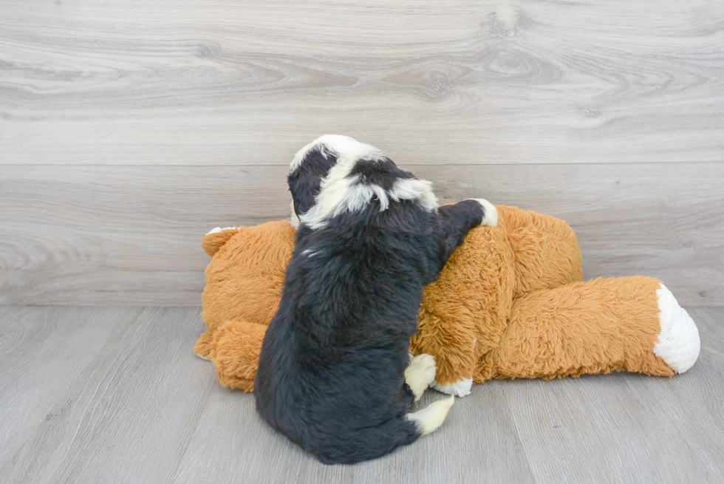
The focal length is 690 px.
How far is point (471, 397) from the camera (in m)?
0.775
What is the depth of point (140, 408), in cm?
77.1
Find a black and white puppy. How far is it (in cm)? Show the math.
Location: (356, 303)
Endpoints: (334, 462), (378, 150)
Size in the image = √((378 - 334)² + (462 - 150)²) = 315 px
Physical size ≈ 31.9 cm
Depth = focal length · physical size / size in the image = 690 · 31.9 / 315 = 69.9 cm
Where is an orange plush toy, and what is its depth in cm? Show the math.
Location: (468, 309)
Endpoints: (205, 294), (693, 324)
Size in the image = √((693 - 205)² + (324 - 294)²) = 489 px
Physical size ≈ 55.8 cm
Depth = focal length · physical size / size in the image = 690 · 55.8 / 489 = 78.7 cm
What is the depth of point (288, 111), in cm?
88.7
